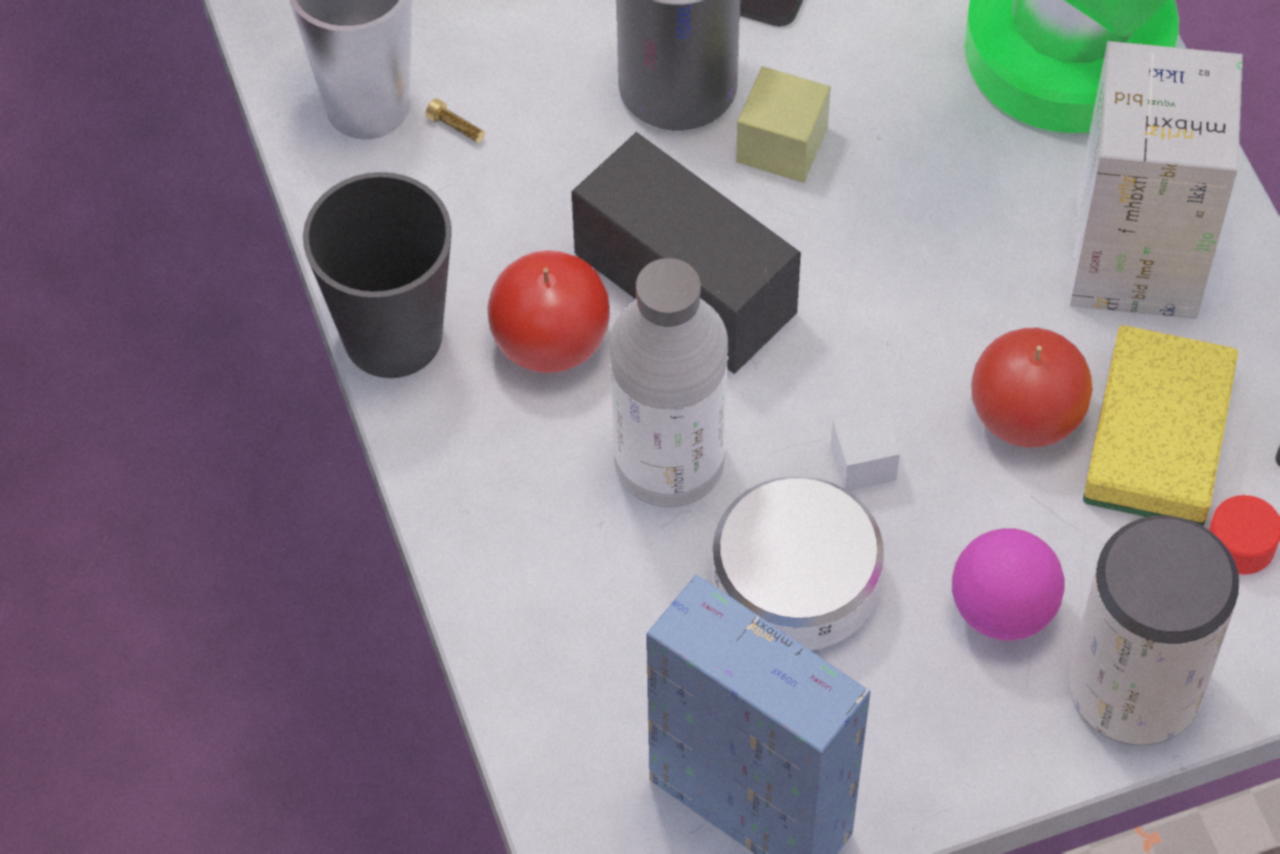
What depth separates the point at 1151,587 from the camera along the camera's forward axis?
142.9 centimetres

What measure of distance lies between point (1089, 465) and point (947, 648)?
0.417 ft

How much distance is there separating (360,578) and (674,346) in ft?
2.768

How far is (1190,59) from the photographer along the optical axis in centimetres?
155.6

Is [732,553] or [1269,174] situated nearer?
[732,553]

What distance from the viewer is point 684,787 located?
4.892 feet

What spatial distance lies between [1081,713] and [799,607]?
147 millimetres

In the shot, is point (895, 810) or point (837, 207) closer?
point (895, 810)

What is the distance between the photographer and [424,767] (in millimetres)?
2202

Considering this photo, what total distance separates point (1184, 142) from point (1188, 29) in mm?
1016

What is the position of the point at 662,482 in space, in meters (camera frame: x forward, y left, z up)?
(1.569, -0.011, -0.028)

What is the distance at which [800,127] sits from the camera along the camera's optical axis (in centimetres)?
166.0

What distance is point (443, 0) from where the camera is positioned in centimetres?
175.4

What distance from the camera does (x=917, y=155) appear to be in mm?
1698

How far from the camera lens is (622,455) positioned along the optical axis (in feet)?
5.150

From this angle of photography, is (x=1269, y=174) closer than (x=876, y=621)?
No

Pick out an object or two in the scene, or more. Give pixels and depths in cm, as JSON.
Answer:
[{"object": "cylinder", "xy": [1248, 531], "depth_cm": 155.6}, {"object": "bottle", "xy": [668, 388], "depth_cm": 149.0}]

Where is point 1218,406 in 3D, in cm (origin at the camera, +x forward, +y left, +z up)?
(158.8, -29.5, 1.0)
